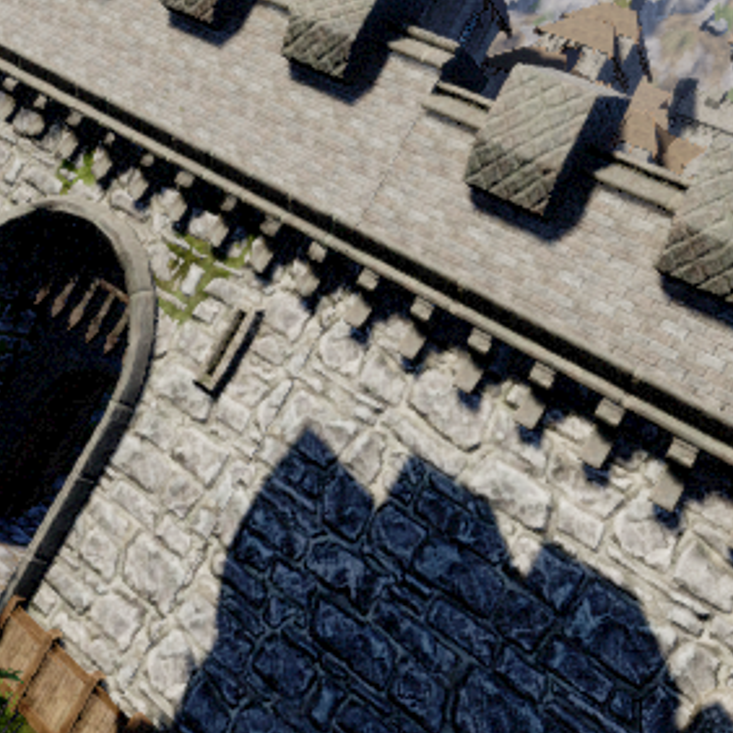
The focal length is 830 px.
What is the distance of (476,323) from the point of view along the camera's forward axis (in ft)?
37.2

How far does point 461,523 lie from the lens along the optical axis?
38.0ft

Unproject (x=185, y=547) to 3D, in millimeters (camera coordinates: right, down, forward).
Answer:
(-2496, 2469, 13528)

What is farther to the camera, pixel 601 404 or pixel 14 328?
pixel 14 328

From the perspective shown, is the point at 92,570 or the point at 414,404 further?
the point at 92,570

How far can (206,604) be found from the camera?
1327cm

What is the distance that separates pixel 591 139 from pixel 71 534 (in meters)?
10.0

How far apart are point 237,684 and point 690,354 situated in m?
7.64

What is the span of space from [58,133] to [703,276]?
12.2m

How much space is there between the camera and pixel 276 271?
529 inches

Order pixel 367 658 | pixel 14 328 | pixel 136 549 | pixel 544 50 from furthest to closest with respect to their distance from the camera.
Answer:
pixel 544 50 > pixel 14 328 > pixel 136 549 > pixel 367 658

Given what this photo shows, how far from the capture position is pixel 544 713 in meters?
10.8

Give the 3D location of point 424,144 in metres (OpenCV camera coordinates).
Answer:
(0.87, -3.30, 11.96)

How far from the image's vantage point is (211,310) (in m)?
13.9

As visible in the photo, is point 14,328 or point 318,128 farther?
point 14,328

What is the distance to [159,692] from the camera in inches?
529

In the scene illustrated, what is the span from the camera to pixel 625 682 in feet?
34.2

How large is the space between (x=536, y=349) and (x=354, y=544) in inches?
147

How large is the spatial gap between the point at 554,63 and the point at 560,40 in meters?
7.02

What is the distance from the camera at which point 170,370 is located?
14.1 m

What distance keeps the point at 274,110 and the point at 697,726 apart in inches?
404

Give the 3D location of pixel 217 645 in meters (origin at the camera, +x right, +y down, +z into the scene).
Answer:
(-1.93, 3.71, 13.10)

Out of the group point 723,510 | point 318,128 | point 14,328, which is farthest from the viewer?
point 14,328
